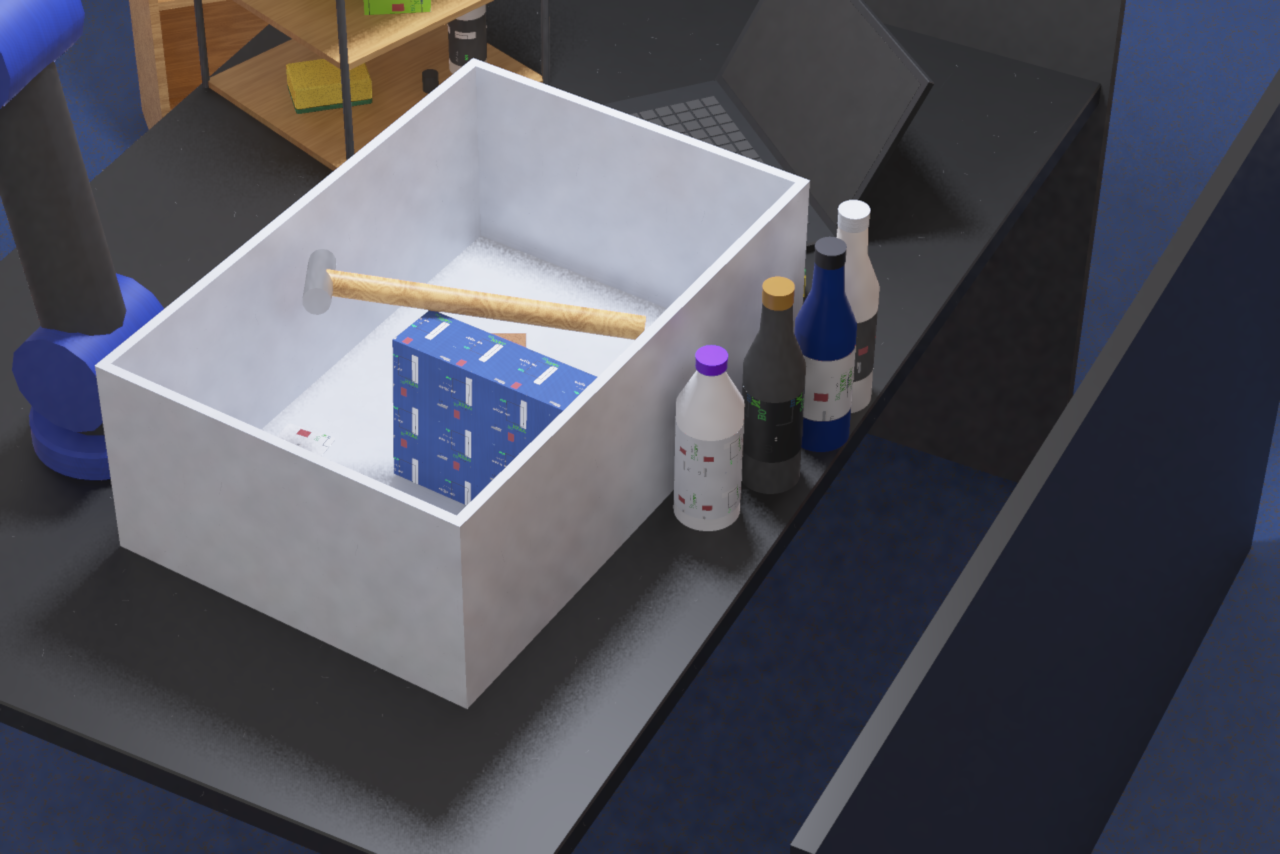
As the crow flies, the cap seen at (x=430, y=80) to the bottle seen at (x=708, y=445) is 0.80 meters.
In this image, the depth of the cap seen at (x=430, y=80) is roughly 3.37 meters.
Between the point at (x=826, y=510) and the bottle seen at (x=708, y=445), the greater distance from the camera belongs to the point at (x=826, y=510).
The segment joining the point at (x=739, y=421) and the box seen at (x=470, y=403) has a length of 0.25 meters.
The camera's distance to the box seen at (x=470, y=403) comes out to 2.77 meters.
